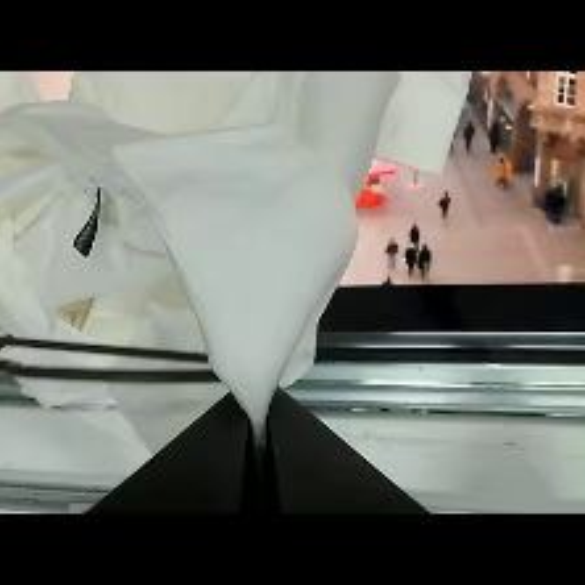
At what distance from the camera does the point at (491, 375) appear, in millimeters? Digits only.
453
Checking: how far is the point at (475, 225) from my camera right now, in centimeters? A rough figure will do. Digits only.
45
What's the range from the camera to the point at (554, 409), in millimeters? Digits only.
449
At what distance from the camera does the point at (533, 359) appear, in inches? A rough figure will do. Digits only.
18
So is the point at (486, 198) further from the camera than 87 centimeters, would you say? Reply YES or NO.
NO.
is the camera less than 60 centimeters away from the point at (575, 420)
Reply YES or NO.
YES.
